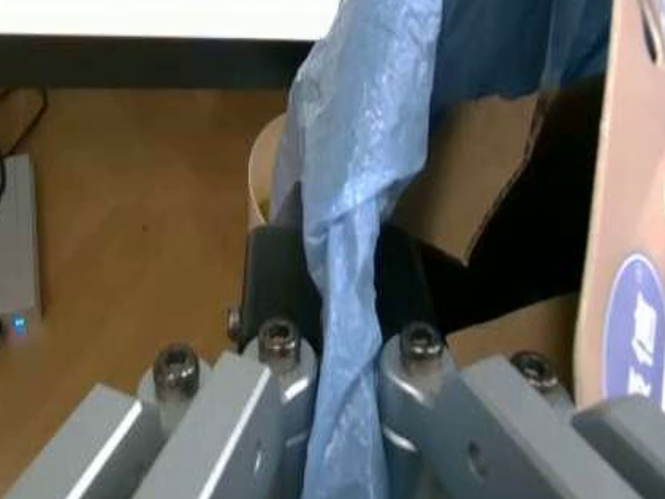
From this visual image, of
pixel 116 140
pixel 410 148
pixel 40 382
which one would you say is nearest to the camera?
pixel 410 148

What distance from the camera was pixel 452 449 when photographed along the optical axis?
0.279 feet

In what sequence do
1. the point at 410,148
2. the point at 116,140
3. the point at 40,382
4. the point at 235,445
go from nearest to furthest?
the point at 235,445, the point at 410,148, the point at 40,382, the point at 116,140

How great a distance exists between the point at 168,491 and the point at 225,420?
0.038 feet

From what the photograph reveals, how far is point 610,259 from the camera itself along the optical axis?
0.078 meters

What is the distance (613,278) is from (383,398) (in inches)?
1.49

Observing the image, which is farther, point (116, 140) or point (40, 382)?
point (116, 140)

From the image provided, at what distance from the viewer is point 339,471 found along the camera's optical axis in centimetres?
8.7

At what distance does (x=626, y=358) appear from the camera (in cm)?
7.9

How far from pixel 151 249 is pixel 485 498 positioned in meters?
0.979

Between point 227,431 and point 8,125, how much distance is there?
3.798 feet

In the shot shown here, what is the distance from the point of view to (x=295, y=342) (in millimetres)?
91

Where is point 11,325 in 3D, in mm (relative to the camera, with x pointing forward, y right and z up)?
(858, -568, -103)

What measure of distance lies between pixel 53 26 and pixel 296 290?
0.167 m

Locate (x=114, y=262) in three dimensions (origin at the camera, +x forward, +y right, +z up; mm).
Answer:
(953, -420, -20)

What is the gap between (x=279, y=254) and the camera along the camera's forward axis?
0.115 m

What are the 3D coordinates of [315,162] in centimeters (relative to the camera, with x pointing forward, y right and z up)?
(9.4, -0.3, 1.2)

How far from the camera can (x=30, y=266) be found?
34.48 inches

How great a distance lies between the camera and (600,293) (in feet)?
0.250

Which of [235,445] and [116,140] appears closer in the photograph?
[235,445]

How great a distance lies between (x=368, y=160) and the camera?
86 mm

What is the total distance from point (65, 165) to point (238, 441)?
1082 mm

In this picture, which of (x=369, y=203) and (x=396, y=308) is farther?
(x=396, y=308)
